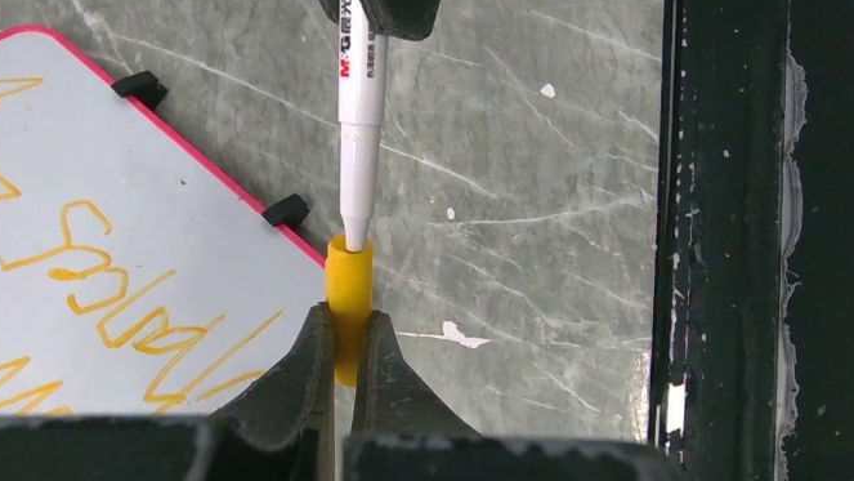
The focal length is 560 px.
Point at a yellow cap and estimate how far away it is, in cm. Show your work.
Pixel: (347, 262)
Endpoints: (330, 310), (371, 311)
Apparent size = sqrt((371 - 330)^2 + (311 - 310)^2) = 41 px
Real size: about 1.0 cm
Distance from the camera = focal length * real size / apparent size = 560 * 1.0 / 41 = 13.7 cm
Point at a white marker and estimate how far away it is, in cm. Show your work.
Pixel: (361, 61)
Endpoints: (363, 7), (363, 248)
Apparent size = 248 - 7 = 241 px
Real size: about 5.1 cm
Distance from the camera = focal length * real size / apparent size = 560 * 5.1 / 241 = 11.9 cm
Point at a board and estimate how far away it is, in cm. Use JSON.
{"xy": [74, 277], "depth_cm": 32.9}
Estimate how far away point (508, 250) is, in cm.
37.5
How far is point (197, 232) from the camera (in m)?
0.362
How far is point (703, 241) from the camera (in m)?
0.352
